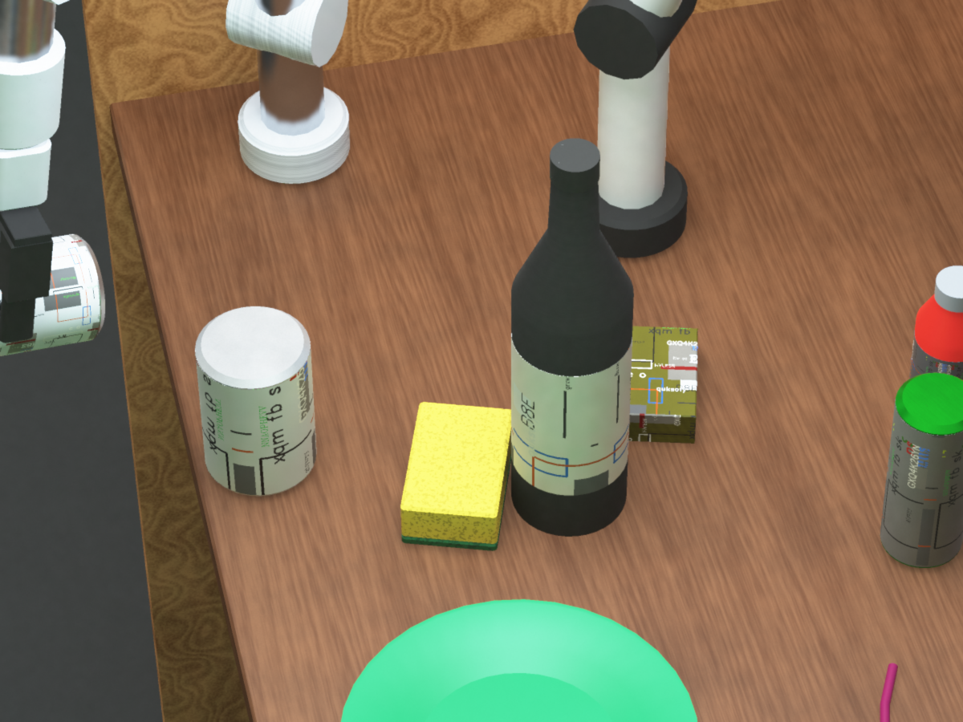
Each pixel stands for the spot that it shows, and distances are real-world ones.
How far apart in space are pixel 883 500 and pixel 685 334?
180mm

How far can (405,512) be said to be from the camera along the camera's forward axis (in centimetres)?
227.0

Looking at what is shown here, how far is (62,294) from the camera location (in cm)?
213.4

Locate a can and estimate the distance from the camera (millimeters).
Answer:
(256, 400), 2253 millimeters

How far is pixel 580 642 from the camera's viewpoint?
7.275 feet

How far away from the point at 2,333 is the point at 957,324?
0.62 m

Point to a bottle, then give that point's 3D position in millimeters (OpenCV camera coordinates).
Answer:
[570, 361], at (55, 0, 2180)

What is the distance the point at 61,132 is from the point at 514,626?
163.1 centimetres

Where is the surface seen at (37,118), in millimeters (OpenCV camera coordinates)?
(-256, -140, 2034)

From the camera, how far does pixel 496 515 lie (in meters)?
2.27

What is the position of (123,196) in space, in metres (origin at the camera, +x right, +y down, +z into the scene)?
(-0.270, -0.124, 2.662)

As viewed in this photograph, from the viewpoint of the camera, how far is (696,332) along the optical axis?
2389 millimetres

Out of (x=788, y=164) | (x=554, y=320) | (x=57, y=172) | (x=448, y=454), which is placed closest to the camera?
(x=554, y=320)

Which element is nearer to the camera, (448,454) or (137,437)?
(448,454)

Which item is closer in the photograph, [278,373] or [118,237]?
[278,373]

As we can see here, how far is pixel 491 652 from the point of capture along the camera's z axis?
2.22 meters

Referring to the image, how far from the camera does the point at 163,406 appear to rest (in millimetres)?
2831

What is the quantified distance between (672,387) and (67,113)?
5.049ft

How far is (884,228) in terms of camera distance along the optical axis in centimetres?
249.7
